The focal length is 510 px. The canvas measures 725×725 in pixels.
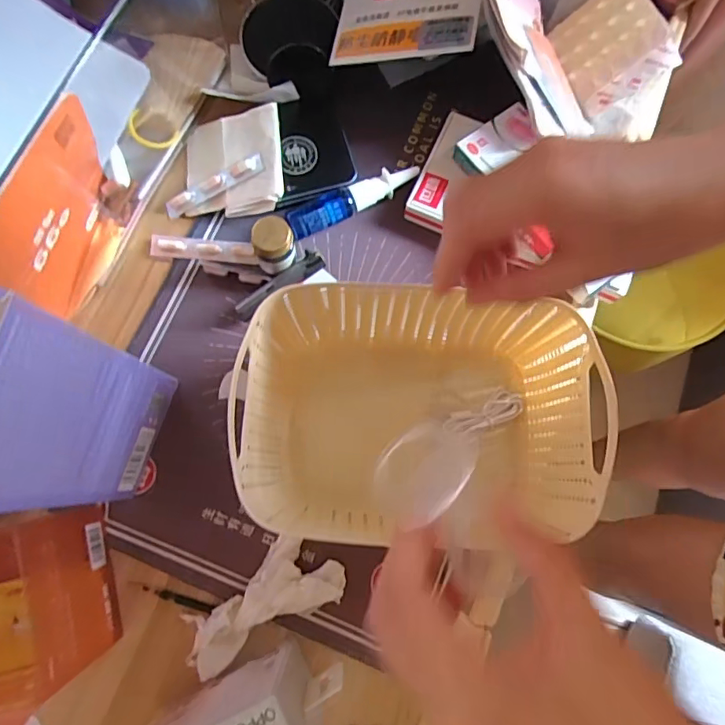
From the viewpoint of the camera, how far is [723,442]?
0.587m

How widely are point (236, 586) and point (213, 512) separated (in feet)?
0.176

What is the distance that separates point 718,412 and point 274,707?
0.589m

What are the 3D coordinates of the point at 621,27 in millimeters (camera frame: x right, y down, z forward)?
(217, -281, 427)

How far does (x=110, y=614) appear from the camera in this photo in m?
0.339

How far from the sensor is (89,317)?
0.396 metres

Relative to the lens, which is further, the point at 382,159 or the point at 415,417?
the point at 382,159

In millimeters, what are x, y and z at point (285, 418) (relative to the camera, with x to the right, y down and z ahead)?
(-56, 41, 373)

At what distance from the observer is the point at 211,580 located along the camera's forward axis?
359 millimetres

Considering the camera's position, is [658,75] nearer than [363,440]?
No

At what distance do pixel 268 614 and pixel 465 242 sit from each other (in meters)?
0.263

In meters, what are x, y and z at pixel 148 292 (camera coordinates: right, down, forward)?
(-0.171, -0.055, 0.407)

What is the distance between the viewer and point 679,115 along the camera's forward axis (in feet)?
2.171

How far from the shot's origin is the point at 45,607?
279mm

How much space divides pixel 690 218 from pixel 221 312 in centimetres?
31.4

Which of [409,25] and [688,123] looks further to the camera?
[688,123]

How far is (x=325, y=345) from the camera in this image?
15.15 inches

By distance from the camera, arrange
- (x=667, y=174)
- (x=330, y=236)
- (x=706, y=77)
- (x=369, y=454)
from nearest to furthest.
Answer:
(x=667, y=174), (x=369, y=454), (x=330, y=236), (x=706, y=77)

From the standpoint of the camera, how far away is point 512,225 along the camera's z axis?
222 mm

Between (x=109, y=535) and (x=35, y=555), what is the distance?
0.079m

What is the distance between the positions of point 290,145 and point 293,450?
244 millimetres

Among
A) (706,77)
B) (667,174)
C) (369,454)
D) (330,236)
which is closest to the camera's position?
(667,174)

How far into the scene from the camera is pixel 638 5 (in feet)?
1.369
